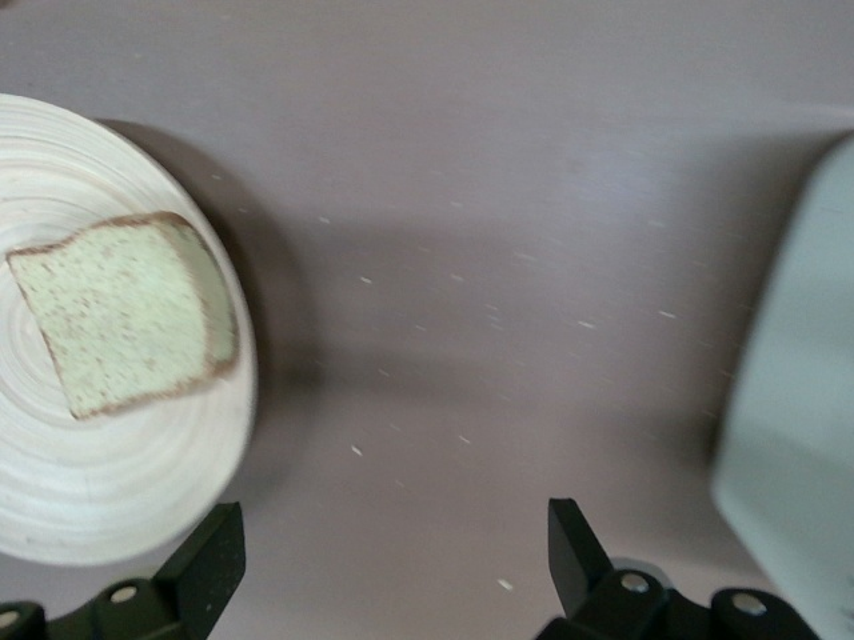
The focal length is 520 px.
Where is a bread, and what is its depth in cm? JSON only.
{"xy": [128, 300], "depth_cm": 31.1}
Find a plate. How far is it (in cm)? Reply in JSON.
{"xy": [99, 490], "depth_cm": 36.8}
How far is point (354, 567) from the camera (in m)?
0.370
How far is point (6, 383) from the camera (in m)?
0.371
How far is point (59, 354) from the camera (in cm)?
33.8
